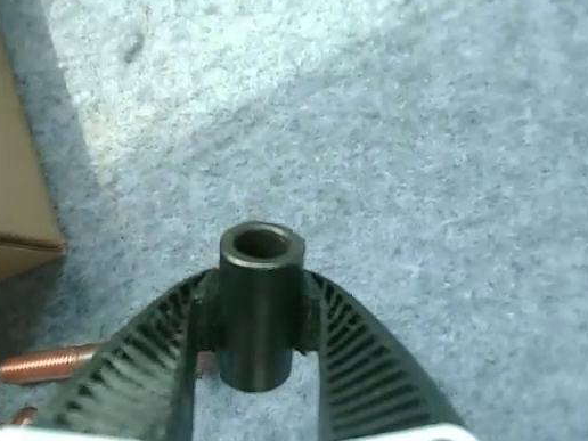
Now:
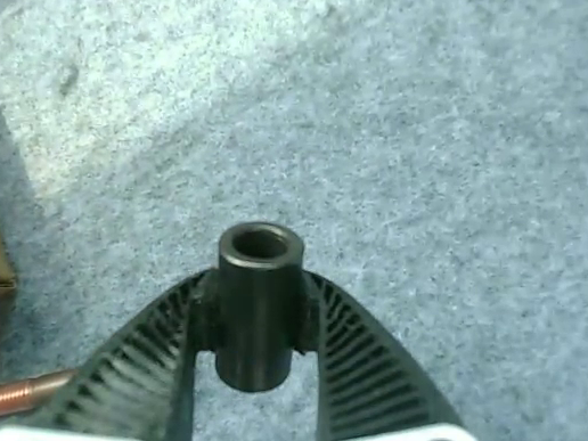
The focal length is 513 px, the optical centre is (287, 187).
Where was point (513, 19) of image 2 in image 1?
out of view
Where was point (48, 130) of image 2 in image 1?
[109, 97]
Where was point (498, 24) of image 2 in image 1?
[581, 27]
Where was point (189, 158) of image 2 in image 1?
[250, 138]
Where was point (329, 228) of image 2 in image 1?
[388, 223]
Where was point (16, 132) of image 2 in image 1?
[76, 97]
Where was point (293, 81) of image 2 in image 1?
[363, 68]
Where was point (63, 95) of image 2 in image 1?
[127, 62]
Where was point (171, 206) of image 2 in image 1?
[228, 185]
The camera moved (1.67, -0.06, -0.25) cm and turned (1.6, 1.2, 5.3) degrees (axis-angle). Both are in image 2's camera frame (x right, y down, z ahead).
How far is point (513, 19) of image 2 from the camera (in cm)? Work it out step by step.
In image 1: out of view, so can't triangulate
Depth by eye ≈ 17.9 cm
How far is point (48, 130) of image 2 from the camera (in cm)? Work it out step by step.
In image 1: (109, 97)
Lens distortion: small
Without the rotation = (109, 97) rotated by (-1.6, -1.2, -5.3) degrees = (91, 128)
Shift in x = 91 − 48 = 43 px
Pixels from centre = 91 − 287 = -196 px
Depth = (focal length × move right − pixels from centre × move ahead) / shift = (513 × 1.67 − (-196) × (-0.25)) / 43 = (856.71 − 49) / 43 = 807.71 / 43 = 18.8 cm
